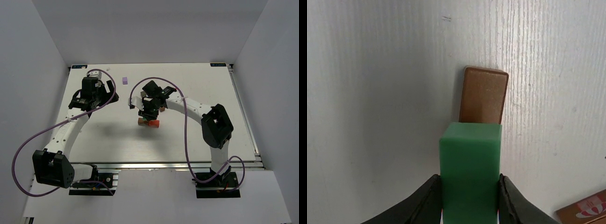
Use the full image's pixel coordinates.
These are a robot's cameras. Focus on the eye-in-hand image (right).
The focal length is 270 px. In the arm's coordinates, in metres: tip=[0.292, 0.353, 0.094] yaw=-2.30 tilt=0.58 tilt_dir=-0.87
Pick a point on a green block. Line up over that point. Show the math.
Green block: at (470, 177)
Spot straight below the gripper: (471, 180)
Offset right in the picture: about -0.001 m
Offset up in the picture: about 0.007 m
Picture right, in the arm's axes = (cos(yaw), sin(yaw)) = (cos(-2.30), sin(-2.30)) = (-0.666, -0.746)
Picture up, in the arm's axes = (-sin(yaw), cos(yaw)) = (0.746, -0.666)
Move = offset right * picture right + offset up * picture up = -0.001 * (-0.666, -0.746) + 0.007 * (0.746, -0.666) = (0.006, -0.004) m
New position = tip + move = (0.292, 0.353) + (0.006, -0.004) = (0.298, 0.349) m
Distance to move = sqrt(0.006^2 + (-0.004)^2) = 0.007 m
Already lined up (within 0.02 m)? 0.007 < 0.02, so yes
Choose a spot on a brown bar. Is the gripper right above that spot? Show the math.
Brown bar: at (483, 95)
Spot straight below the gripper: (471, 180)
Offset right in the picture: about 0.012 m
Offset up in the picture: about 0.041 m
Picture right, in the arm's axes = (cos(yaw), sin(yaw)) = (cos(-2.30), sin(-2.30)) = (-0.666, -0.746)
Picture up, in the arm's axes = (-sin(yaw), cos(yaw)) = (0.746, -0.666)
Move = offset right * picture right + offset up * picture up = 0.012 * (-0.666, -0.746) + 0.041 * (0.746, -0.666) = (0.023, -0.036) m
New position = tip + move = (0.292, 0.353) + (0.023, -0.036) = (0.315, 0.317) m
Distance to move = sqrt(0.023^2 + (-0.036)^2) = 0.043 m
Lined up (within 0.02 m)? 0.043 >= 0.02, so no
